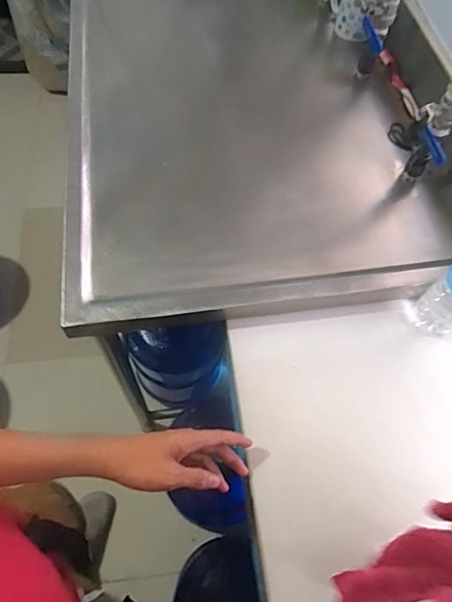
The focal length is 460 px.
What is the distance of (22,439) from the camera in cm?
45.1

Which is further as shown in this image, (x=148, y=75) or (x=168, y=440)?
(x=148, y=75)

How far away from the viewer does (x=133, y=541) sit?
1.33 m

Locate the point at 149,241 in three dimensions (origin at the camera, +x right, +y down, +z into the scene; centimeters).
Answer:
(-11.5, -9.2, 68.8)

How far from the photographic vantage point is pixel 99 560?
4.239ft

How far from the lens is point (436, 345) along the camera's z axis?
662 mm

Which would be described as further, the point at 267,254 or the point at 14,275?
the point at 14,275

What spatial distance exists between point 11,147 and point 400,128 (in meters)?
1.67

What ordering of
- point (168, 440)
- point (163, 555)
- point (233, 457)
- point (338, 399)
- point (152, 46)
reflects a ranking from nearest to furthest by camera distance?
point (168, 440)
point (233, 457)
point (338, 399)
point (152, 46)
point (163, 555)

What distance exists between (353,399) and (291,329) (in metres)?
0.12

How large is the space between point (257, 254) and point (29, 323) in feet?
3.92

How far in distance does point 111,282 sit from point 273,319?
0.768 feet

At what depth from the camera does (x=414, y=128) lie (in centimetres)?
80.1

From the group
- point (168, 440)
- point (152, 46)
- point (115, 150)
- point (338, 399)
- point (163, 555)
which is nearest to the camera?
point (168, 440)

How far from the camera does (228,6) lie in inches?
40.12

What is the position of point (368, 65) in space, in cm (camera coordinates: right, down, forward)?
(27.1, -44.9, 83.8)

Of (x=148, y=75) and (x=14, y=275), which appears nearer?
(x=148, y=75)

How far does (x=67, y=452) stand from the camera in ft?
1.51

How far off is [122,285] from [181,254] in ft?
0.32

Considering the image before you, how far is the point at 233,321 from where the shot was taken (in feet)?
2.14

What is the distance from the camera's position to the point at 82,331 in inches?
23.56

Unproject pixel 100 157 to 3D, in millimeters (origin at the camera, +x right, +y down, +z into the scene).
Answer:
(-212, -243, 758)

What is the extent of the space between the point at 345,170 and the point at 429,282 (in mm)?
236
